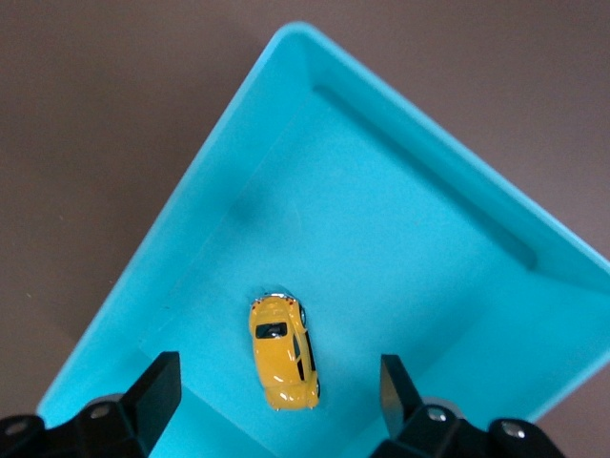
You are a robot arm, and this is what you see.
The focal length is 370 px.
Work out how far the spot at pixel (x=386, y=144) is from the camera's viewpoint. Answer in mm.
=> 284 millimetres
Work out how far the spot at pixel (x=494, y=239) is from the camera's viewpoint. Answer in mm.
=> 286 millimetres
Work out how far the spot at pixel (x=320, y=26) is from the camera's viewpoint. Answer in mm.
=> 273 millimetres
Work out how far the spot at pixel (x=434, y=70) is from the camera's viewpoint. Answer in mm.
=> 268 millimetres
Work out how far the spot at pixel (x=68, y=340) is from the camera's viewpoint. Answer in mm.
=> 370 millimetres
Work out how far the spot at pixel (x=281, y=72) is from the camera's viewpoint. Answer in mm.
=> 220 millimetres
